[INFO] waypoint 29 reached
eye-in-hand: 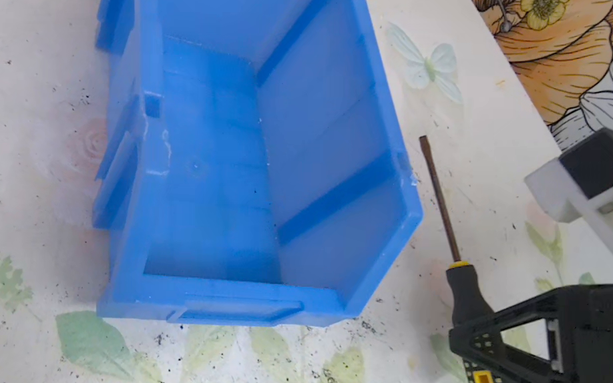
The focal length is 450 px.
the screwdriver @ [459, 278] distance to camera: 36.1 centimeters
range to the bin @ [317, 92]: 32.3 centimeters
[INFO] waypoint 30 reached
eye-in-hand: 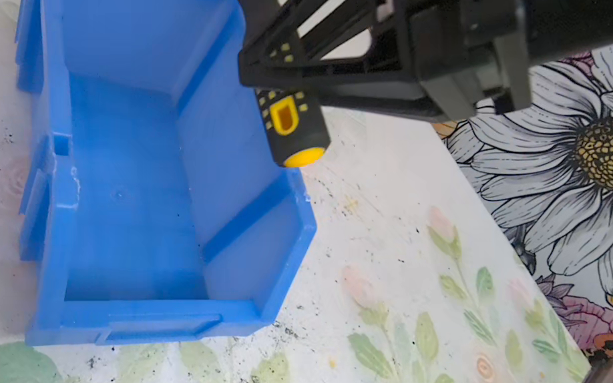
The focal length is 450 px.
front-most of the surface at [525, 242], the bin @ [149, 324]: the bin @ [149, 324]
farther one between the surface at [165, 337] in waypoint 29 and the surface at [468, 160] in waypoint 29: the surface at [468, 160] in waypoint 29
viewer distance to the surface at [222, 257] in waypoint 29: 29.5 centimeters
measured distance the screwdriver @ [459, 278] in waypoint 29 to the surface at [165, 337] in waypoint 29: 21.9 centimeters
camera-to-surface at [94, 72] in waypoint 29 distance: 29.8 centimeters
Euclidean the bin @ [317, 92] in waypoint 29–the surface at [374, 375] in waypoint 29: 18.7 centimeters
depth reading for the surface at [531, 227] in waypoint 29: 51.7 centimeters
